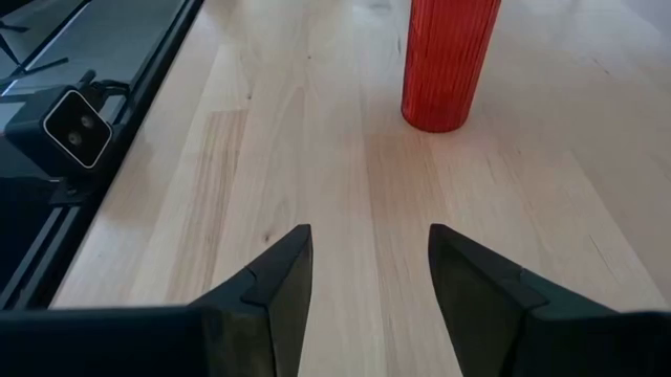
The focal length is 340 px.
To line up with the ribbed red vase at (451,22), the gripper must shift right.
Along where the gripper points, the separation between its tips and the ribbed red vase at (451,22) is 12 cm.
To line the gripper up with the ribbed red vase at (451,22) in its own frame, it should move 6 cm to the right and 8 cm up.
